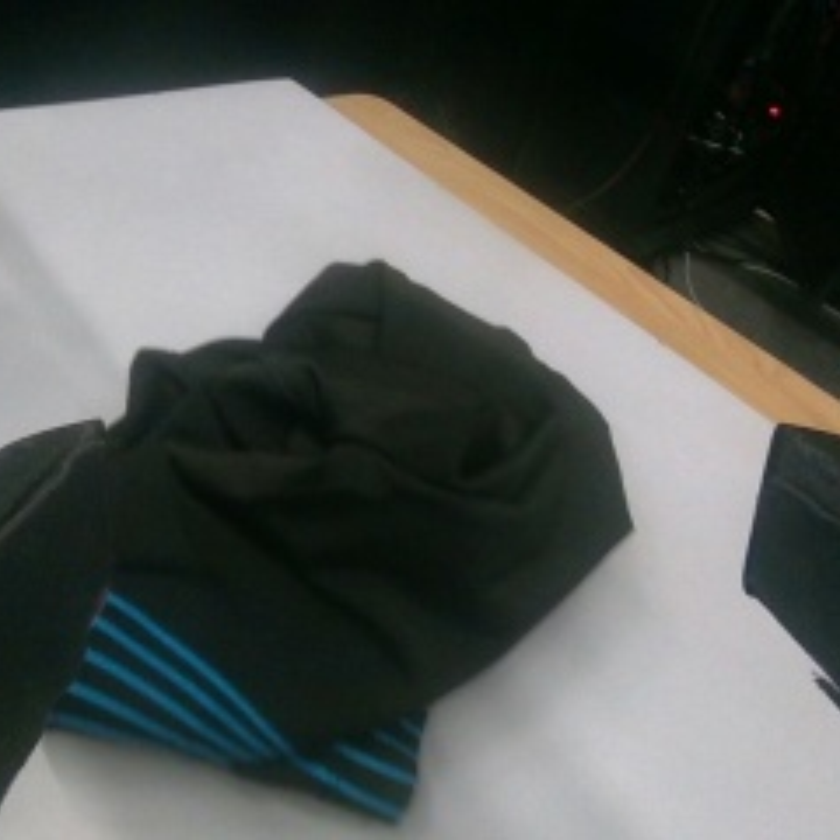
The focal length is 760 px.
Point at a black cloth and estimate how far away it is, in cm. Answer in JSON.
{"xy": [365, 498], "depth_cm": 22.1}
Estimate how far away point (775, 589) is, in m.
0.09
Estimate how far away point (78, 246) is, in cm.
41.9
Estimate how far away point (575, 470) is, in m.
0.26
